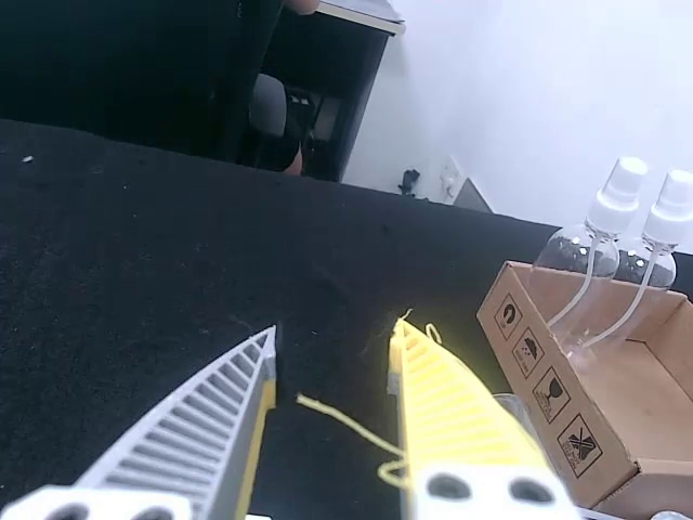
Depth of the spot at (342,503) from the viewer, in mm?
around 256 mm
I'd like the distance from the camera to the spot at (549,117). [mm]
around 1256 mm
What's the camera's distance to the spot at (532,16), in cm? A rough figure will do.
around 135 cm
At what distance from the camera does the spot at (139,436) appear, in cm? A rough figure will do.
around 9 cm
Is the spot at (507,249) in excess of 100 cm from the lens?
no
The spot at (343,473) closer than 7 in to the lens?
no
